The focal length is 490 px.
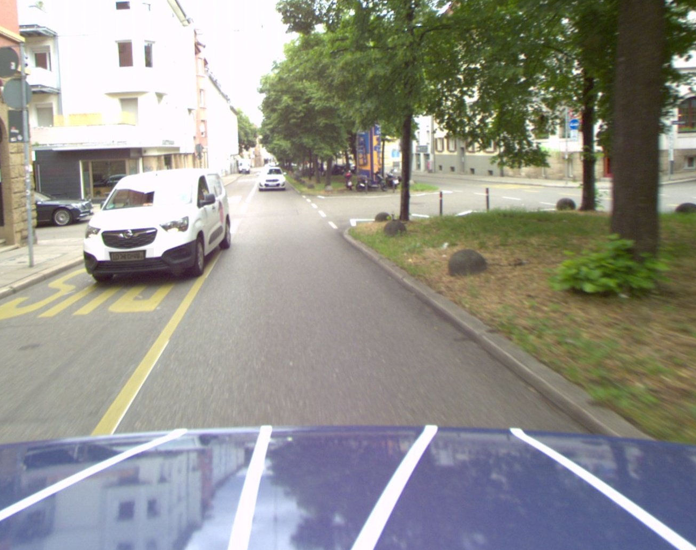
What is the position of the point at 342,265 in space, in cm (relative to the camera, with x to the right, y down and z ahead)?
(-19, -21, 930)

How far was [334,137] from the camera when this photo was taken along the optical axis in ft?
85.8

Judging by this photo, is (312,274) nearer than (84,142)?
Yes

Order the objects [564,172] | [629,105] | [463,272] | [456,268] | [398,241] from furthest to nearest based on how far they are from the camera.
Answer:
[564,172], [398,241], [456,268], [463,272], [629,105]

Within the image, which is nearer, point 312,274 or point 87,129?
point 312,274

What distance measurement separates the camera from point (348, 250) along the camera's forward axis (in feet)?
36.0

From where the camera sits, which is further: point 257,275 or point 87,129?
point 87,129

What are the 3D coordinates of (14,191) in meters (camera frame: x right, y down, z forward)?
(-8.32, -1.97, 10.80)

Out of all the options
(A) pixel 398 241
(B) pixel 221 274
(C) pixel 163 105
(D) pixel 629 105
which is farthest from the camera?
(C) pixel 163 105

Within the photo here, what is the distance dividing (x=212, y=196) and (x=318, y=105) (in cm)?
1614

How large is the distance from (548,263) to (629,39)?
139 inches

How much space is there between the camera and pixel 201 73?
149 feet

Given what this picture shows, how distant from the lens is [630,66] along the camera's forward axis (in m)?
4.77

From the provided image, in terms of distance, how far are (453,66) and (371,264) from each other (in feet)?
20.0

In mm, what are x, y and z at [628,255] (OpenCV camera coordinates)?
(2543, -241, 5110)

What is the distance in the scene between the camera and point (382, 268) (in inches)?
336

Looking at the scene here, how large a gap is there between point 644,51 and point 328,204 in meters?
17.2

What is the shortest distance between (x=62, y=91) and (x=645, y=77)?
91.6ft

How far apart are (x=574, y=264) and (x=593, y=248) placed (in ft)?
4.89

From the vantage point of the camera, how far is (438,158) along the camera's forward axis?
54.5 meters

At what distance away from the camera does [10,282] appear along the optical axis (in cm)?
778

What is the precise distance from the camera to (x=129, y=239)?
6806mm

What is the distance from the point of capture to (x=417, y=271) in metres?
8.03
